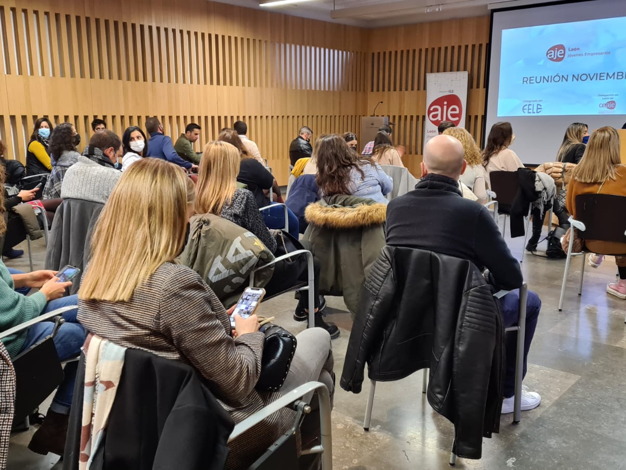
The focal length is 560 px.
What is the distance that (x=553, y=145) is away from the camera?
1015cm

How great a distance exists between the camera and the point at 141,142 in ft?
17.9

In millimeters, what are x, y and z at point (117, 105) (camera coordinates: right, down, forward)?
(-2989, -1974, 8534)

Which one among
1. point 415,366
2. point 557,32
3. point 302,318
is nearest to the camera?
point 415,366

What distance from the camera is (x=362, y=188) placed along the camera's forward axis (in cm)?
376

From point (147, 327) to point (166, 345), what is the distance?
7cm

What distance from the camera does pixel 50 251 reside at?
3275 millimetres

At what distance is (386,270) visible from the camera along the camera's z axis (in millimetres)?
2173

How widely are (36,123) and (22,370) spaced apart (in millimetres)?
5834

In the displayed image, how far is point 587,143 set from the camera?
13.3 feet

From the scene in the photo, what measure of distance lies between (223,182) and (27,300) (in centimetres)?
114

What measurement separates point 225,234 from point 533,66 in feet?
30.2

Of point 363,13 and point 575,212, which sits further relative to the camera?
point 363,13

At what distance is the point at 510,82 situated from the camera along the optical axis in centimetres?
1050

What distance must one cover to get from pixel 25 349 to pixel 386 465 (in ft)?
4.89

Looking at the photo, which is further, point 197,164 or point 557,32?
point 557,32

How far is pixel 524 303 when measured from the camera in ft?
7.96

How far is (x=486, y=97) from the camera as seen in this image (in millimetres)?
10861

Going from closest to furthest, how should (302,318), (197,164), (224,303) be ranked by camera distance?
(224,303)
(302,318)
(197,164)

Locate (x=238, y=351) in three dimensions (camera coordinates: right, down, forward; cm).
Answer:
(-21, 32, 153)

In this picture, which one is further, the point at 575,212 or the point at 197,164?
the point at 197,164

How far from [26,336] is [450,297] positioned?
62.2 inches

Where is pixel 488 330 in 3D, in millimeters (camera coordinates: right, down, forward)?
(628, 343, 2010)
